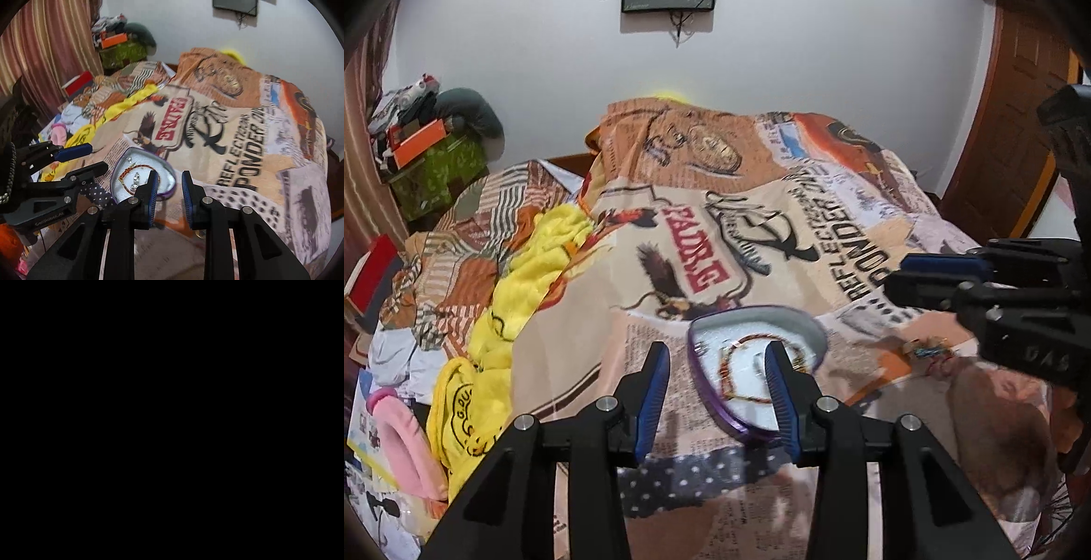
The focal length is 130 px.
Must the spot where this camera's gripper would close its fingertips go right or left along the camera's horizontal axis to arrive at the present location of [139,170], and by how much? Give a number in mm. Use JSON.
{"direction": "left", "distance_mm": 47}

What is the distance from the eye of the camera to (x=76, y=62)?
44.69 inches

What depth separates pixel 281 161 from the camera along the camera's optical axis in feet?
0.59

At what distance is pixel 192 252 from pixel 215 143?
0.20 meters

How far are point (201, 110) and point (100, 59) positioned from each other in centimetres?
168.5

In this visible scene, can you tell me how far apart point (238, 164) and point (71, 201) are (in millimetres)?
256

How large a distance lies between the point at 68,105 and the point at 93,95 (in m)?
0.18

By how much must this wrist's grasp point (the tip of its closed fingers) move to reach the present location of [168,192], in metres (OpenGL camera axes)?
(0.000, -0.036, -0.053)

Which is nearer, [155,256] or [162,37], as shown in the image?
[155,256]

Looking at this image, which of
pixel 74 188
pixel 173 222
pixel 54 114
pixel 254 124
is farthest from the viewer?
pixel 54 114

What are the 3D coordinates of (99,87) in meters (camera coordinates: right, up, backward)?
(-0.474, 0.381, -0.775)

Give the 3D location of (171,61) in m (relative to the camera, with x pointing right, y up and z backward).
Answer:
(0.046, 0.992, -1.430)

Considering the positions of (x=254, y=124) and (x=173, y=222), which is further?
(x=254, y=124)

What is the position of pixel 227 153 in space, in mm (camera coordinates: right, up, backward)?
(115, -20, -236)

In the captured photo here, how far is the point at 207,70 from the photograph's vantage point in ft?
1.50

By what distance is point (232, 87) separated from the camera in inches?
18.12

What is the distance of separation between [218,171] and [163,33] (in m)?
1.61

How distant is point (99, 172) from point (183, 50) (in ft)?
5.11

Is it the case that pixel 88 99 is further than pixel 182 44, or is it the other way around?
pixel 182 44

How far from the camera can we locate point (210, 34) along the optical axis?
0.94 m

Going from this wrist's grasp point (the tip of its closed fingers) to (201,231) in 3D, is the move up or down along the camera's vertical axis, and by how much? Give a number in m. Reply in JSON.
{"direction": "down", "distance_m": 0.072}

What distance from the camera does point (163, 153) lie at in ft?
0.84

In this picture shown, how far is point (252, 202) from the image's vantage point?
0.14m

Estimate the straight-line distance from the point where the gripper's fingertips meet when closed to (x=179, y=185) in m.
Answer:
0.10

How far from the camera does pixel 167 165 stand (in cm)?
20.7

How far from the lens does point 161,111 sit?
306 mm

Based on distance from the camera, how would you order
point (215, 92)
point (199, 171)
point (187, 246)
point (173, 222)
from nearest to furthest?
point (187, 246) < point (173, 222) < point (199, 171) < point (215, 92)
